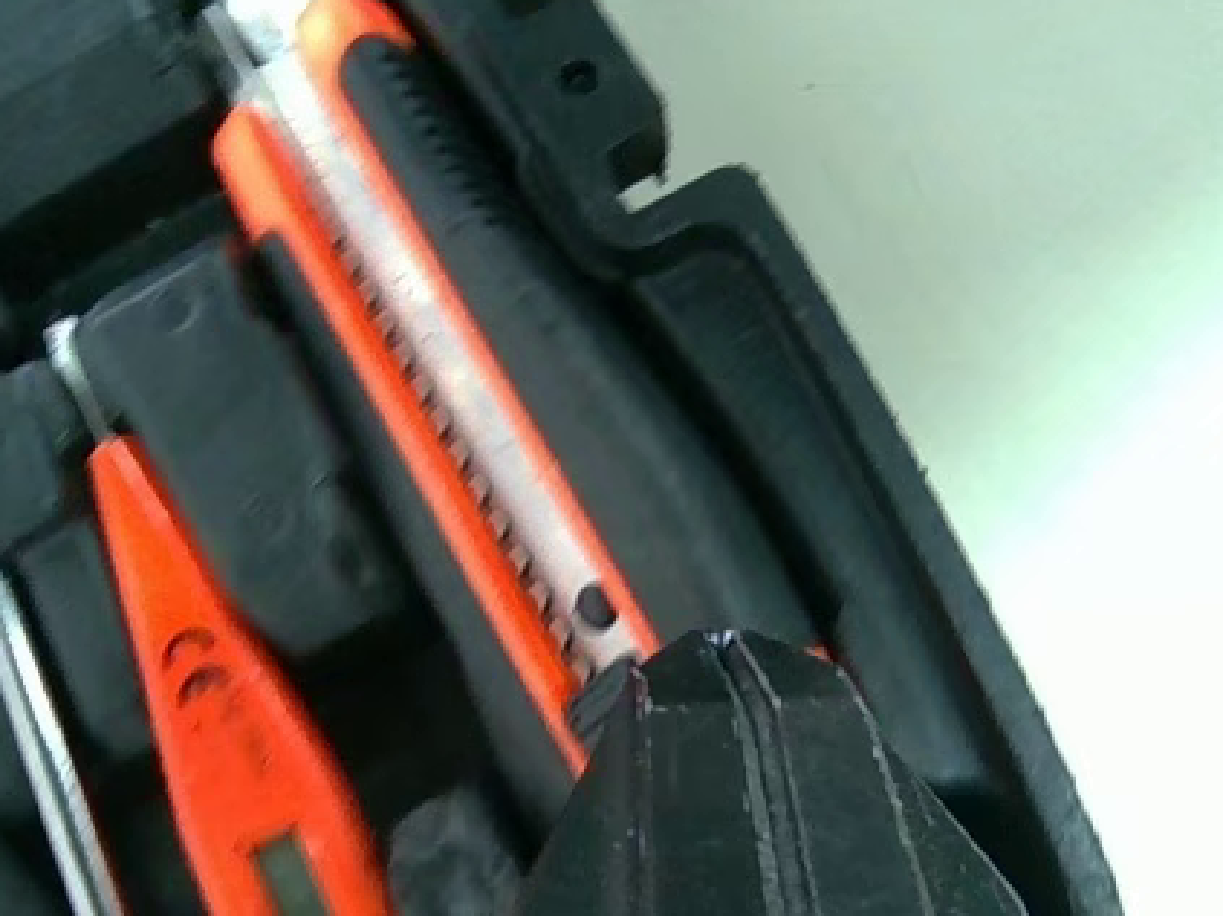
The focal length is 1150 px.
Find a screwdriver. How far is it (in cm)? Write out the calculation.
Pixel: (267, 813)
Endpoints: (178, 820), (333, 758)
Span in the image = sqrt((333 - 178)^2 + (820 - 758)^2) = 167 px
Actual span: about 1.7 cm
Distance = focal length * actual span / span in the image = 1150 * 1.7 / 167 = 11.7 cm
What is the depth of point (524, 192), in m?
0.129
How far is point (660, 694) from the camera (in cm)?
8.6
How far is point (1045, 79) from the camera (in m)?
0.144
